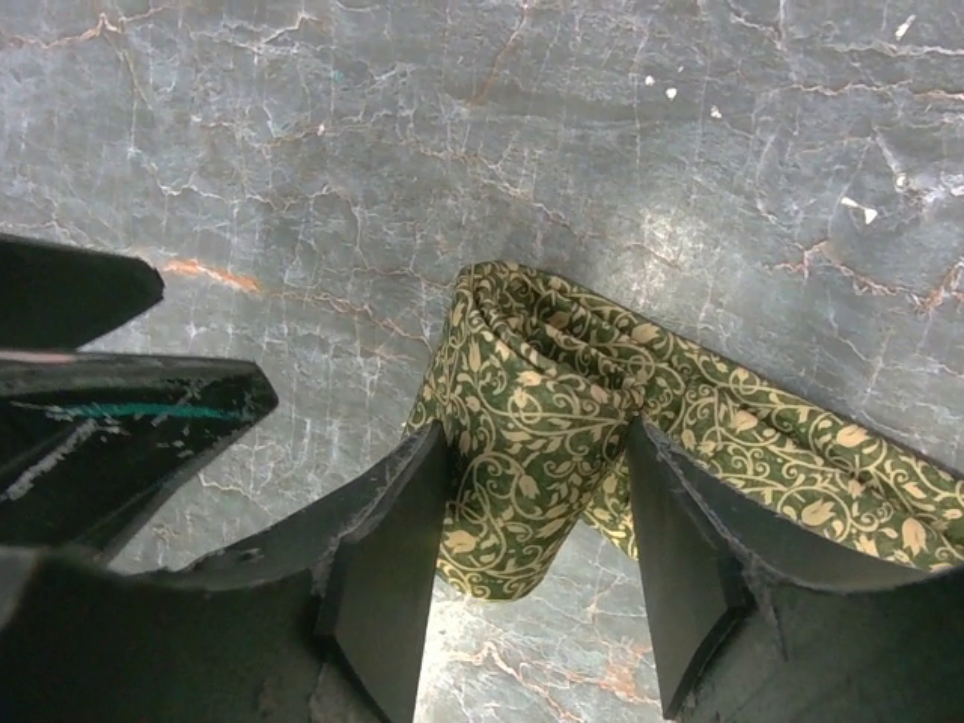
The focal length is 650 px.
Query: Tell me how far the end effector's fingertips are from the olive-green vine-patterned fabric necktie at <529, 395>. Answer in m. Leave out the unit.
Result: 0.017
